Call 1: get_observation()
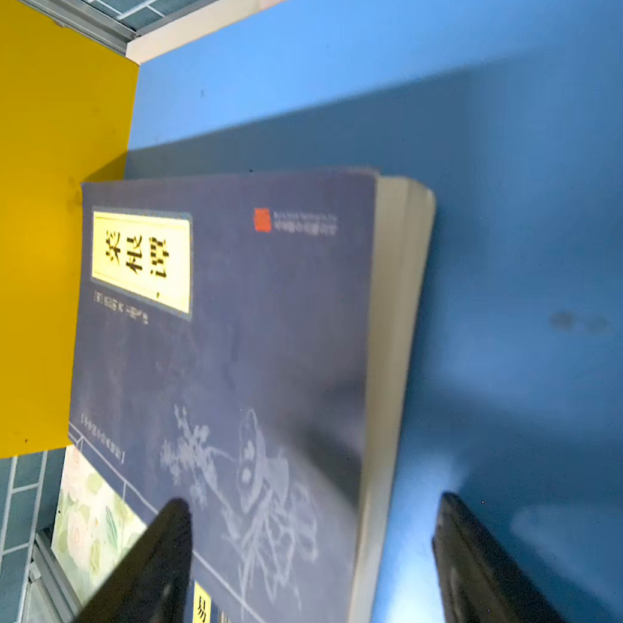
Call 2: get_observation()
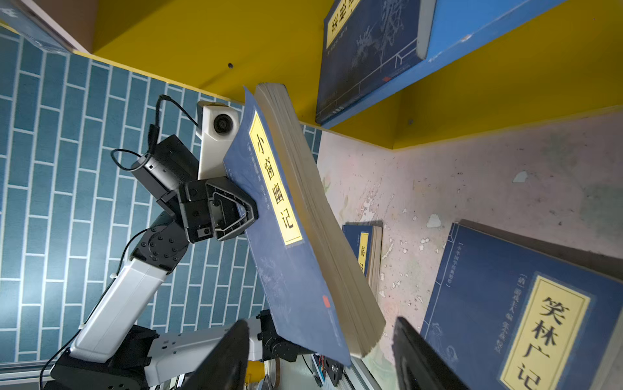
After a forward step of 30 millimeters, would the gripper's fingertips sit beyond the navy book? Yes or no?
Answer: no
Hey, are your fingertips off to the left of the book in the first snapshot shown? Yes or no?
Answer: no
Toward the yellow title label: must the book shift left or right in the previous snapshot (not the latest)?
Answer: left
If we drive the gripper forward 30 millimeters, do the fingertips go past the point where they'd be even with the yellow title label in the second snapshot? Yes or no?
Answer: no
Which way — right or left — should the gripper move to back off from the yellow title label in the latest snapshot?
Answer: right
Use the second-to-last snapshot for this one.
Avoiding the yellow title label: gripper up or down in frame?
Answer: down
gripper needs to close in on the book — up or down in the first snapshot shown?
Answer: up
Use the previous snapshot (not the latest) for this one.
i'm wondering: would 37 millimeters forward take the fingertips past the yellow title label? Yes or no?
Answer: no
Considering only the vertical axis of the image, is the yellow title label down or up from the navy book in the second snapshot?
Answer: up
